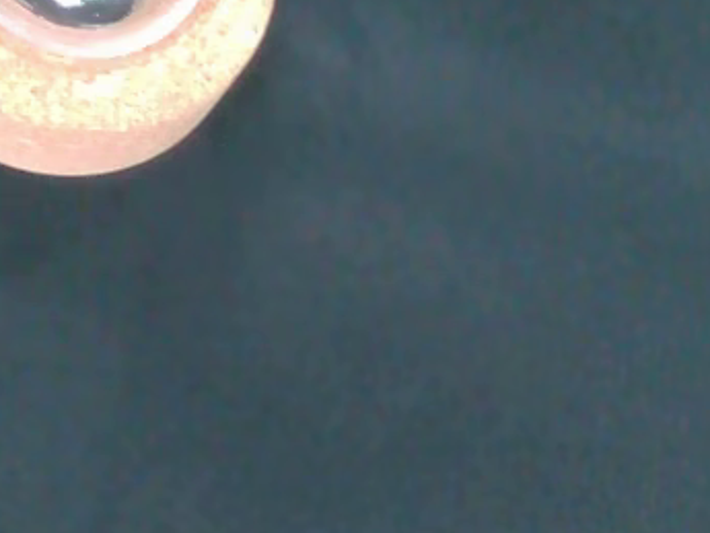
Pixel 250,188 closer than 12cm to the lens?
No
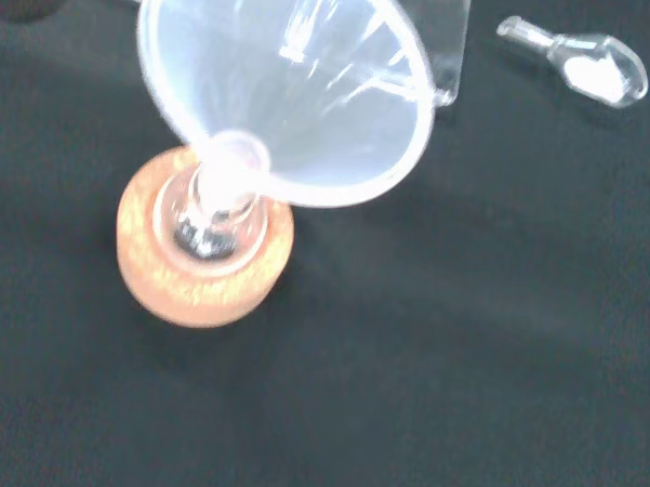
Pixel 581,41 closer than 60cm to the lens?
Yes
